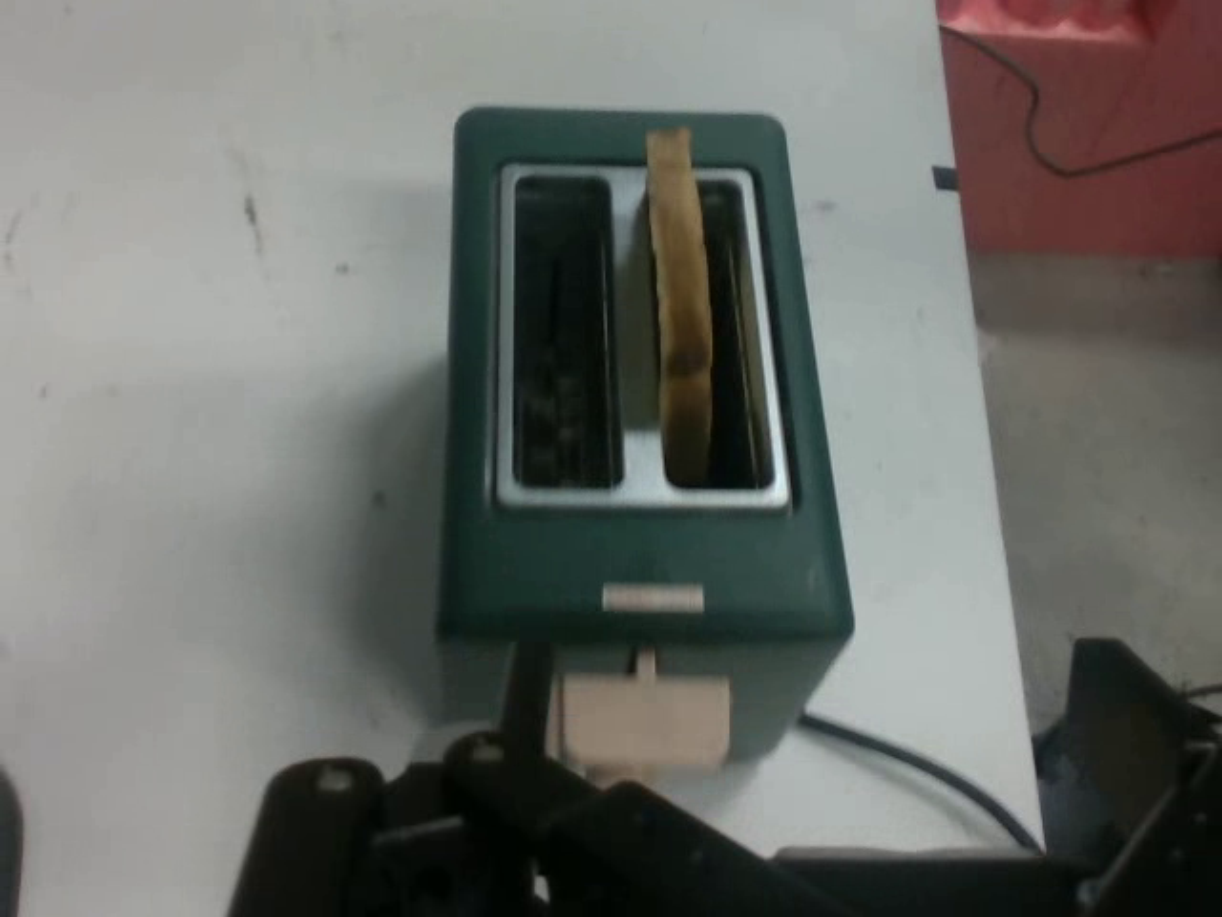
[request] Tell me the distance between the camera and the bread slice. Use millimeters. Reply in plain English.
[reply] About 342 mm from the camera.
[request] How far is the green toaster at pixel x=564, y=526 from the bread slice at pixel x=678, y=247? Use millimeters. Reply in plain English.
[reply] About 90 mm, straight-line.
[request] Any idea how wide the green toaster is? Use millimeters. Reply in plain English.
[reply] It's about 122 mm across.
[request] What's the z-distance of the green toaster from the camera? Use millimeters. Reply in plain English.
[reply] It's 348 mm away.
